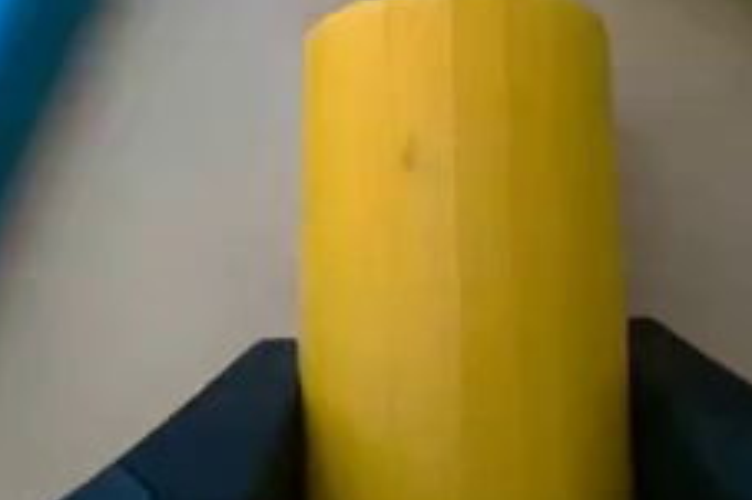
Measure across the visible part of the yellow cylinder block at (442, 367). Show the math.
True size ~ 2.7 cm
Endpoints: (303, 369), (624, 366)
Apparent size = sqrt((624 - 303)**2 + (369 - 366)**2) = 321 px
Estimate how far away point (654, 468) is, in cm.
8.6
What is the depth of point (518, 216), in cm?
8.9
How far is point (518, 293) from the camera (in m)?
0.087
